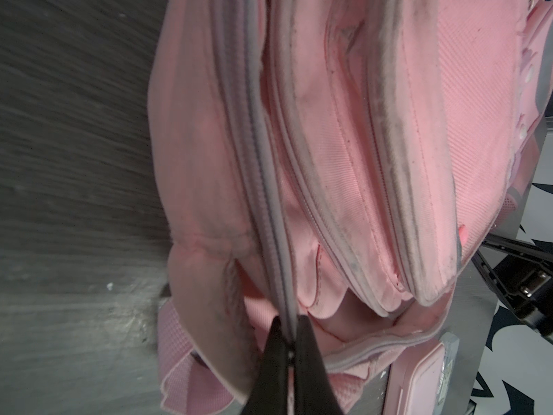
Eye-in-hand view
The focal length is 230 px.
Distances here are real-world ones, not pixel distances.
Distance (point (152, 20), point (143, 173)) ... 6.1 cm
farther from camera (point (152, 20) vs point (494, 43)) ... point (494, 43)
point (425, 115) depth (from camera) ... 8.3 cm
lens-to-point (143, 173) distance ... 10.9 cm
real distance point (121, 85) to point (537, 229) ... 89.9 cm
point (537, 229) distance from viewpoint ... 57.8 cm
